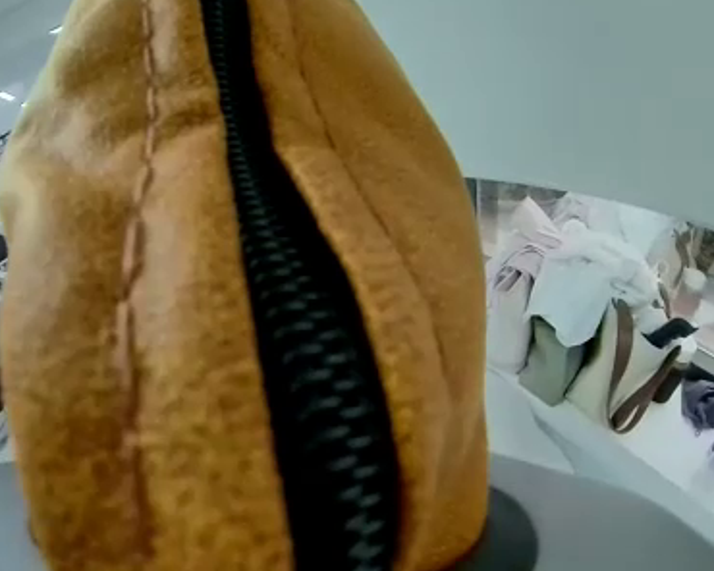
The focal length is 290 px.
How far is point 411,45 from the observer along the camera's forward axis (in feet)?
2.442

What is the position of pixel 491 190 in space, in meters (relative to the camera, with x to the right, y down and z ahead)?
(0.472, -0.322, 0.993)

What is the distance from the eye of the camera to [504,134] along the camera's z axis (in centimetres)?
69.4

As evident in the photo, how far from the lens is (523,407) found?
2.219 ft

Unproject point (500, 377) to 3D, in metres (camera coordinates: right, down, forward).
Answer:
(0.373, 0.227, 0.730)

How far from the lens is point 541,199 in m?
0.825

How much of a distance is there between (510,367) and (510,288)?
0.206 metres

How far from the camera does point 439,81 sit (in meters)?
0.753

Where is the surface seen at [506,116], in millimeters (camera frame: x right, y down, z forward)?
(388, -407, 665)

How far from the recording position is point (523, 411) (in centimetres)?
67.1

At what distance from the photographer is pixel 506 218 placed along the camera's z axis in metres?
1.008

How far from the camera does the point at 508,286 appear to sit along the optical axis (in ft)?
2.132

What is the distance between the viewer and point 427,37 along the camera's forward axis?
69.5 centimetres
